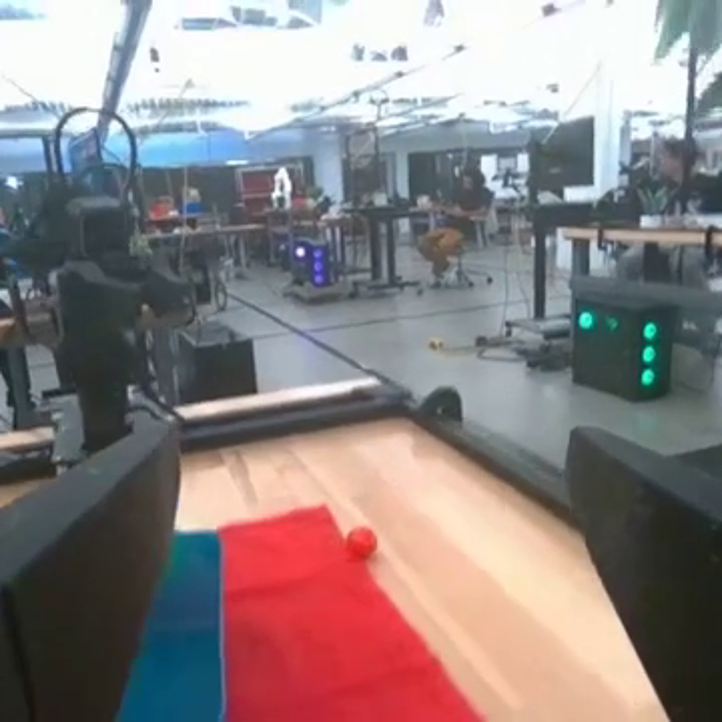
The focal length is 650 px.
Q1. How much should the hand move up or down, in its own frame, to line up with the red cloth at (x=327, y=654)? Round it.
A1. Offset is 0.26 m down.

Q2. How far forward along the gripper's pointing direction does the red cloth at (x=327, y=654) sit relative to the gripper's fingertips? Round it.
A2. Approx. 0.22 m.

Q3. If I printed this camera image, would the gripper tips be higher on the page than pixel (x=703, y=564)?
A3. Yes.

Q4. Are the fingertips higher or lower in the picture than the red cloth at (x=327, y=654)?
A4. In the picture, the fingertips appear higher than the red cloth at (x=327, y=654).

